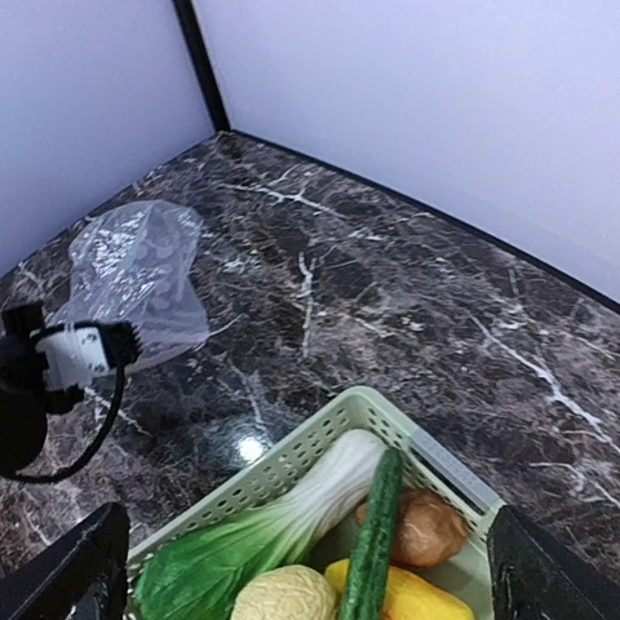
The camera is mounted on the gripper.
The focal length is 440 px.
<question>After rotating the image 360 degrees, does the brown fruit at (433,530) appear to the left of the bok choy?</question>
<answer>no</answer>
<question>A curtain drawn across the picture starting from the left side would cover which first, the brown fruit at (433,530) or the bok choy?</question>
<answer>the bok choy</answer>
